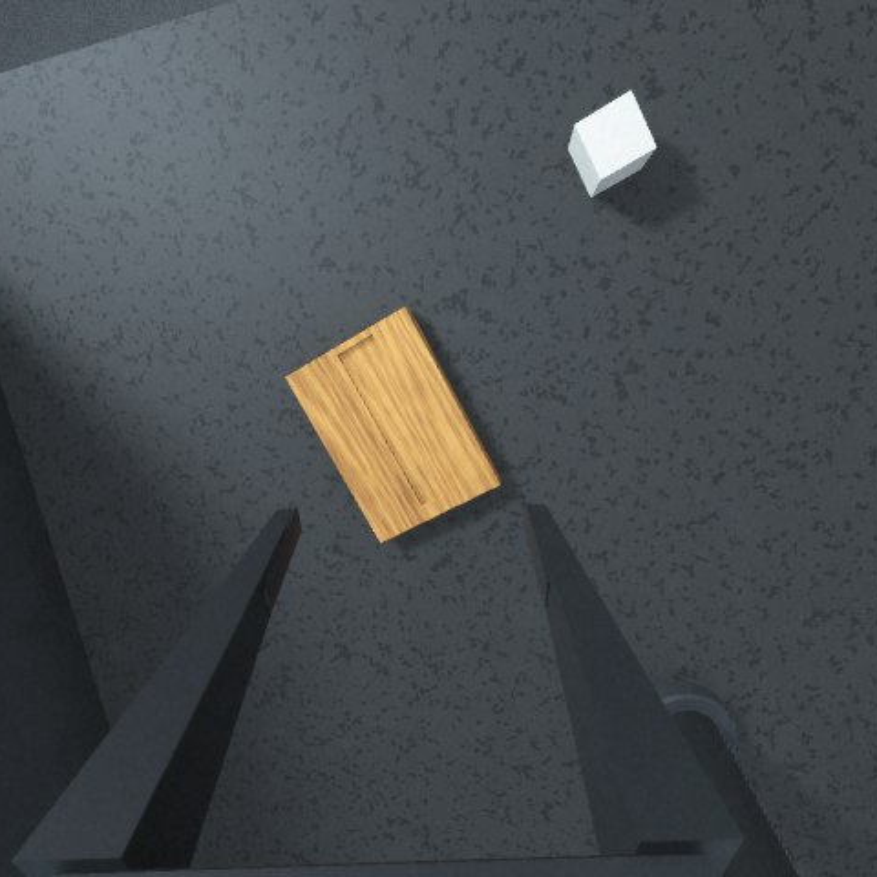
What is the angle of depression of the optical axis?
77°
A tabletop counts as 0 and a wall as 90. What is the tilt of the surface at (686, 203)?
0°
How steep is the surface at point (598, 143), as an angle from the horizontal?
1°
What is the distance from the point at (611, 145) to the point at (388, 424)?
29 cm
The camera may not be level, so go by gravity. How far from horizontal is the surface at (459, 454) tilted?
0°
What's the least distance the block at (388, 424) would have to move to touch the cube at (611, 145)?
18 cm
